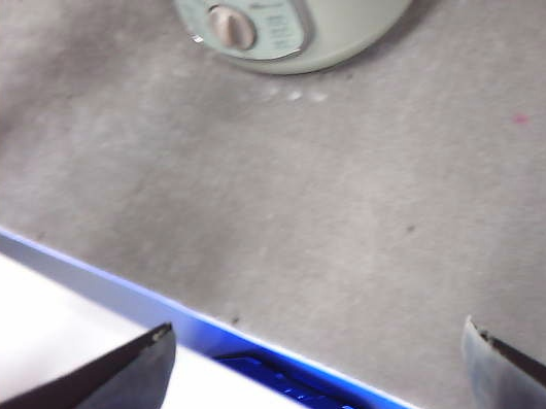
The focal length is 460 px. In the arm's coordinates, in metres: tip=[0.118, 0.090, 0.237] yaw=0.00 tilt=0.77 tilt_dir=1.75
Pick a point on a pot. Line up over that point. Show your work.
Pot: at (300, 31)
Spot straight below the gripper: (378, 394)
Gap right in the image ≈ -0.047 m
Gap up in the image ≈ 0.269 m
Image right, in the arm's axes = (cos(yaw), sin(yaw)) = (cos(0.00), sin(0.00)) = (1.000, 0.000)
Image up, in the arm's axes = (-sin(yaw), cos(yaw)) = (0.000, 1.000)
Move = gap right × image right + gap up × image up = -0.047 × (1.000, 0.000) + 0.269 × (0.000, 1.000) = (-0.047, 0.269) m
New position = tip + move = (0.118, 0.090) + (-0.047, 0.269) = (0.071, 0.359) m
Length of the move = √((-0.047)² + 0.269²) = 0.273 m
Already lined up (within 0.02 m)? 0.273 ≥ 0.02, so no
